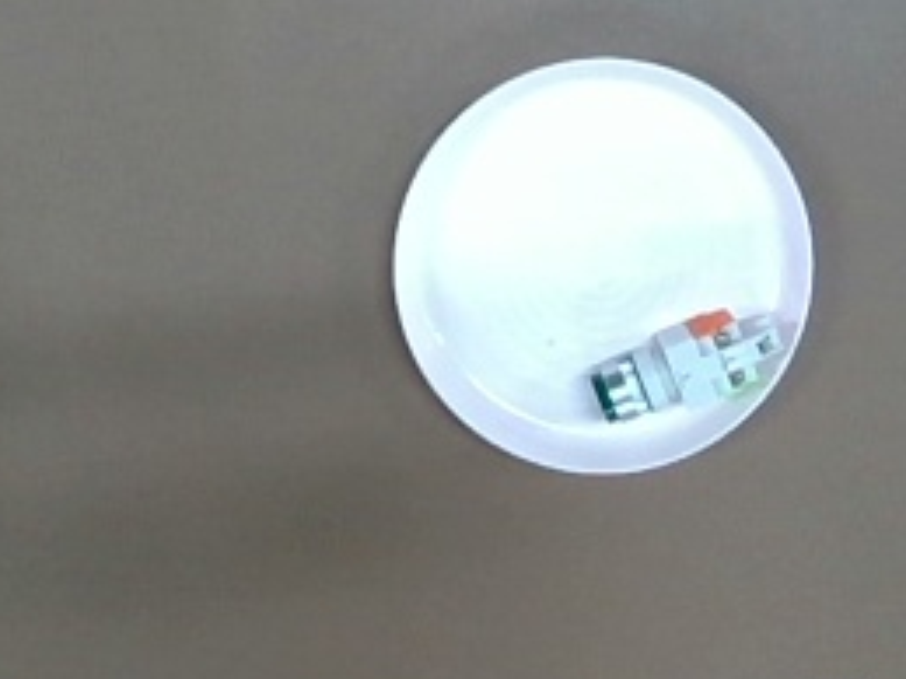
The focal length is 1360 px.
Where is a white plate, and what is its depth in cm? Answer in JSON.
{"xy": [599, 204], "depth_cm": 60.5}
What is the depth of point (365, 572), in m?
0.63
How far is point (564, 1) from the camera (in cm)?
60.1
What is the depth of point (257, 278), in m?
0.62
